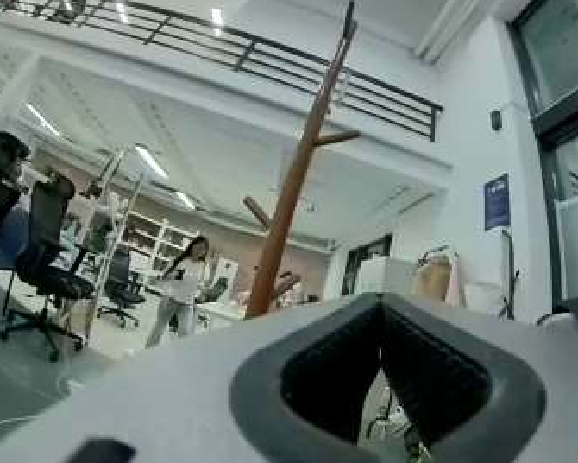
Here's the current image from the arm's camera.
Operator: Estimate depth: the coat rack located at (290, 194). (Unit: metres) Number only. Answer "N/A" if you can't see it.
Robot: 0.45
